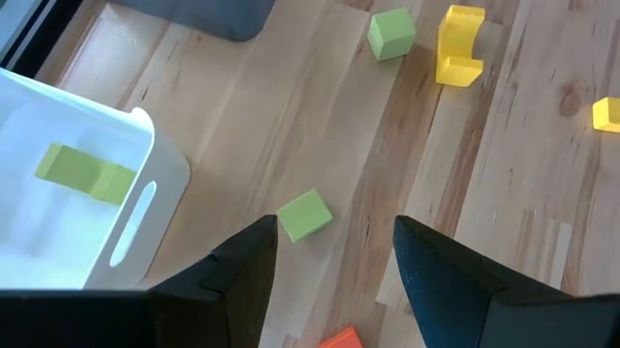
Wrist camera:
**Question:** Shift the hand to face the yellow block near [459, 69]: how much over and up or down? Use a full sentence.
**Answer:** In its own frame, the gripper should go toward the yellow block near [459, 69] by 0.11 m right and 0.05 m up.

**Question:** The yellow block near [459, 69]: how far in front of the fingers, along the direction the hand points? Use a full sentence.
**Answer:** The fingertips would draw level with the yellow block near [459, 69] after a forward move of 0.18 m.

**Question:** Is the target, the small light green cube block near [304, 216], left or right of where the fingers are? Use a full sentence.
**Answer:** In this image, the small light green cube block near [304, 216] sits on the gripper's left.

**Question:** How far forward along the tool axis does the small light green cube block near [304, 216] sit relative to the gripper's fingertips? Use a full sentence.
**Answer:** Looking down the gripper's axis, the fingertips are behind the small light green cube block near [304, 216] by 0.12 m.

